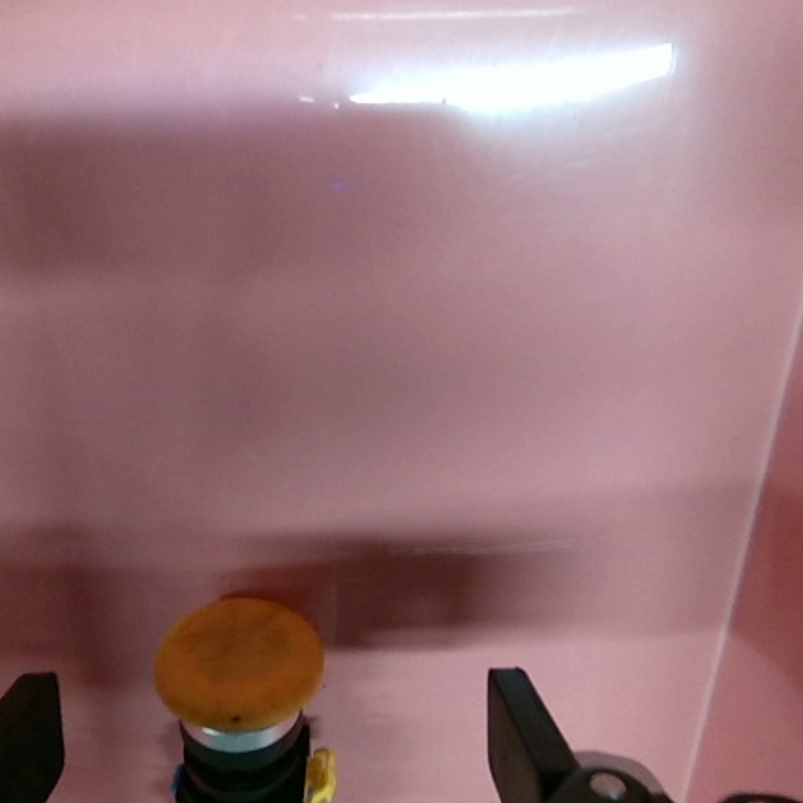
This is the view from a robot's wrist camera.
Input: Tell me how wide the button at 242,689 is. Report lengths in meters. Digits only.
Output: 0.04
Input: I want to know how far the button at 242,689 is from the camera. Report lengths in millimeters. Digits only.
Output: 161
